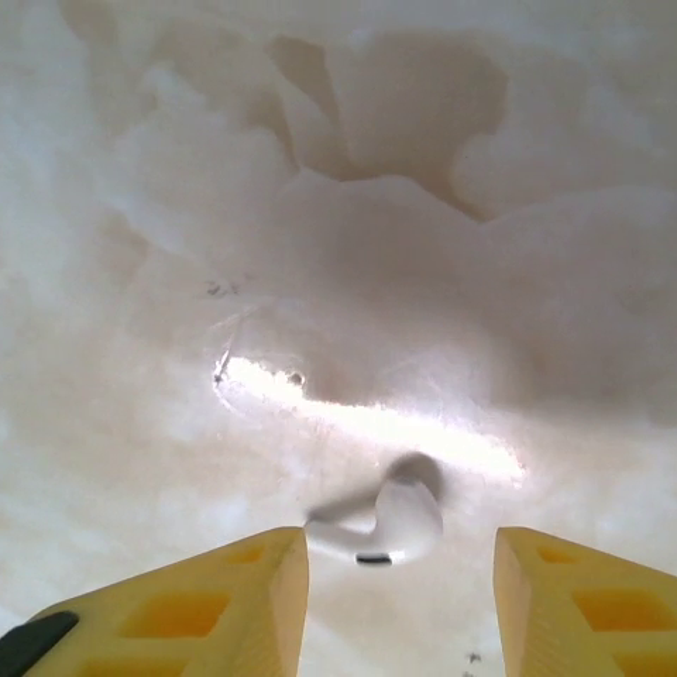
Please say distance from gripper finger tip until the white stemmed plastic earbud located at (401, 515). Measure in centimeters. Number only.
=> 2.5
